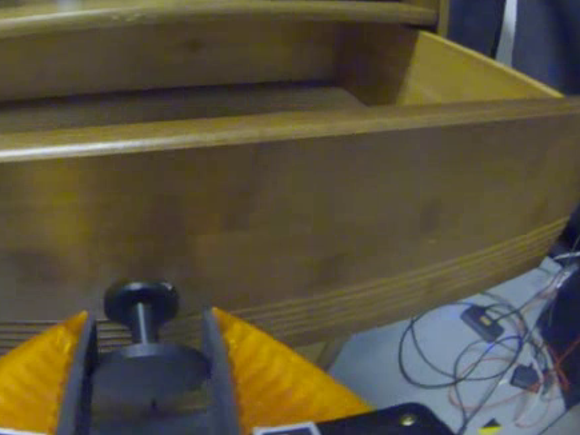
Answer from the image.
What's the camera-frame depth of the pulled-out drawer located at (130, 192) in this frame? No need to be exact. 12 cm
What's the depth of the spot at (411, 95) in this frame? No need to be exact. 36 cm
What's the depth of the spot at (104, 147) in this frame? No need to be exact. 11 cm
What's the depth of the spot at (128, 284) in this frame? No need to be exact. 14 cm
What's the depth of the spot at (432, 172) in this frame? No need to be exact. 16 cm
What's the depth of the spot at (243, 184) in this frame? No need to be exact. 14 cm
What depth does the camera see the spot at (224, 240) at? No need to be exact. 15 cm
